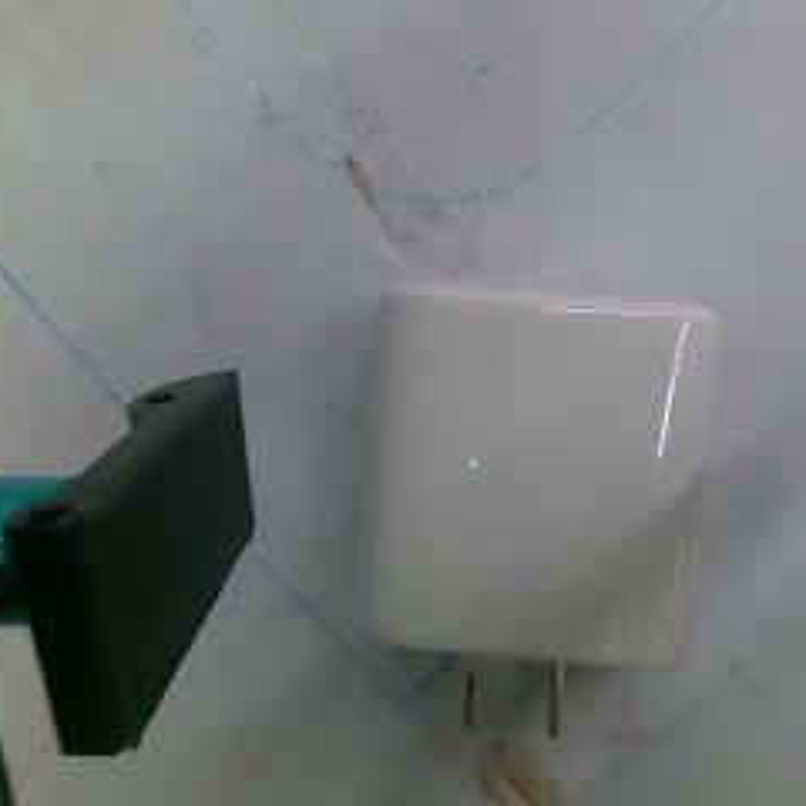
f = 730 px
### I want to know how far the white plug-in charger block is from the camera. Give it in meters.
0.096m

### To pick up the white plug-in charger block, how wide is it across, in meters?
0.044m

